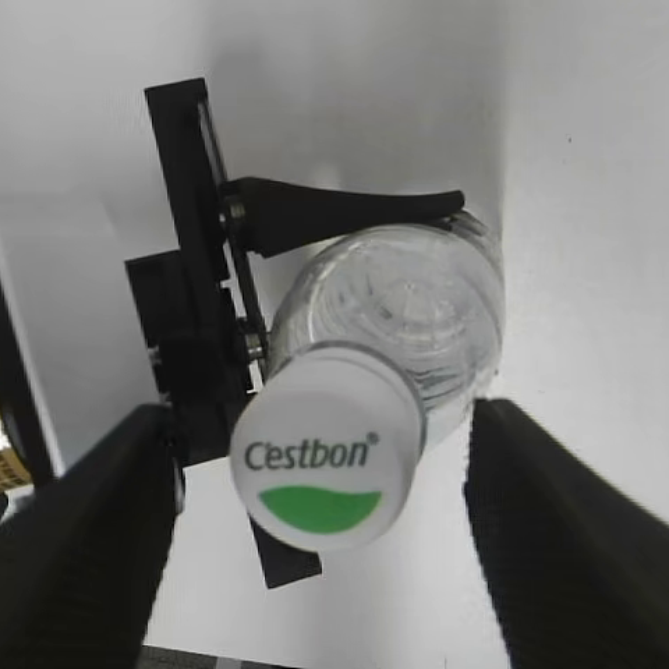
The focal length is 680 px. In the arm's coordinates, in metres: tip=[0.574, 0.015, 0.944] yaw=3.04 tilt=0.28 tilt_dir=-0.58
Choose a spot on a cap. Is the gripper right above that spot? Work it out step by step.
Cap: pixel (326, 468)
Spot straight below the gripper: (322, 452)
Offset right in the picture ~ 0.002 m
Offset up in the picture ~ 0.001 m
Picture right, in the arm's axes = (cos(yaw), sin(yaw)) = (cos(3.04), sin(3.04)) = (-0.995, 0.101)
Picture up, in the arm's axes = (-sin(yaw), cos(yaw)) = (-0.101, -0.995)
Move = offset right * picture right + offset up * picture up = 0.002 * (-0.995, 0.101) + 0.001 * (-0.101, -0.995) = (-0.002, -0.001) m
Target = tip + move = (0.574, 0.015) + (-0.002, -0.001) = (0.572, 0.014) m
Length of the move = sqrt((-0.002)**2 + (-0.001)**2) = 0.002 m
Lined up (within 0.02 m)? 0.002 < 0.02, so yes
